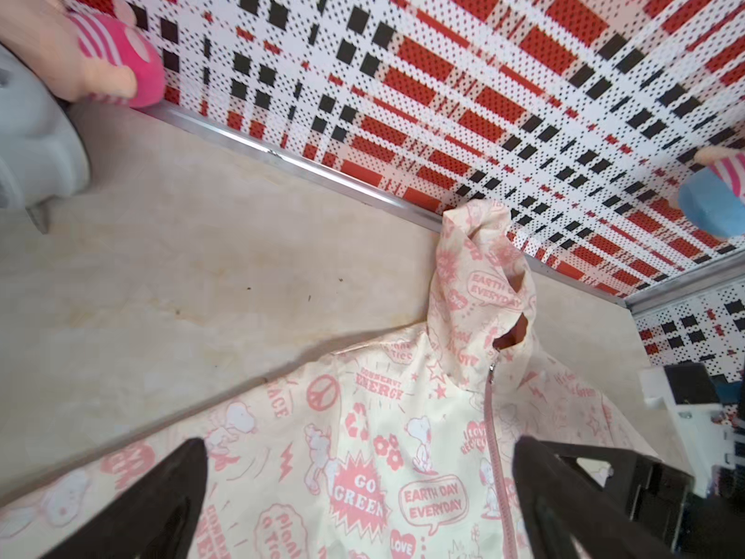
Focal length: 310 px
Please give the horizontal and the vertical move that line up the jaws with the zipper. No need to be exact. Answer: 157 millimeters right, 277 millimeters down
What is the distance between the camera and the zipper? No need to be exact. Answer: 323 millimeters
